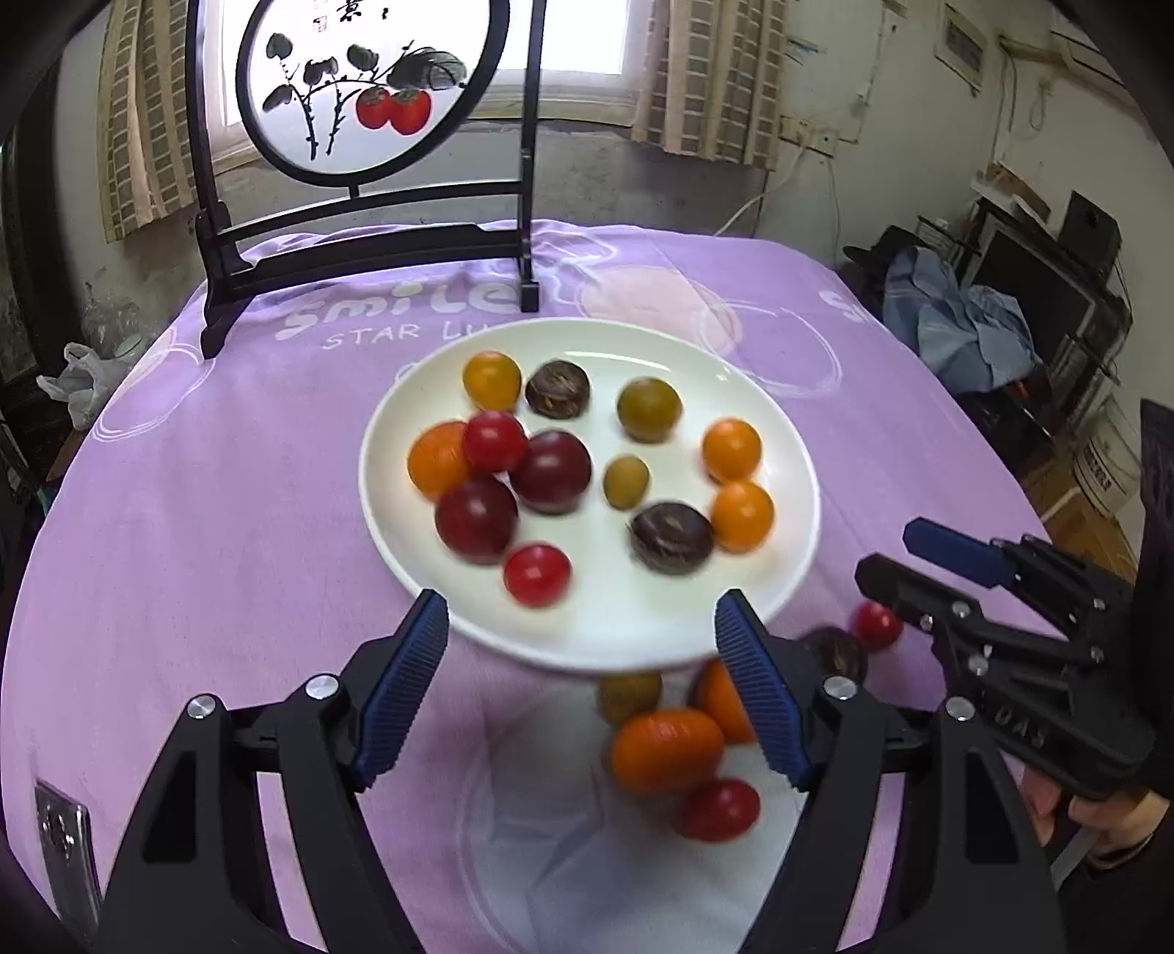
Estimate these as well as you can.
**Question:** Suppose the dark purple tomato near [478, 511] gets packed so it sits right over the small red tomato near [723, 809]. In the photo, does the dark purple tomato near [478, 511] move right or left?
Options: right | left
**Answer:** right

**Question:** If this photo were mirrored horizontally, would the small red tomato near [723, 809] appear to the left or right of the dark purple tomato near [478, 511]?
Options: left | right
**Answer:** left

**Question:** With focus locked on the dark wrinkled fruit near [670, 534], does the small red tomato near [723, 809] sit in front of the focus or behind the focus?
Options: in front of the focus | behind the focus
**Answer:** in front of the focus

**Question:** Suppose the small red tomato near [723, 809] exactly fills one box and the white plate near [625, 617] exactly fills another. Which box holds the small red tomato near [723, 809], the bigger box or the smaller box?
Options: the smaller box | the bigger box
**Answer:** the smaller box

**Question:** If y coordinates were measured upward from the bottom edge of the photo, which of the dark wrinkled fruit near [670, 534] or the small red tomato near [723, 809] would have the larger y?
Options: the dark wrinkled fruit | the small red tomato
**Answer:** the dark wrinkled fruit

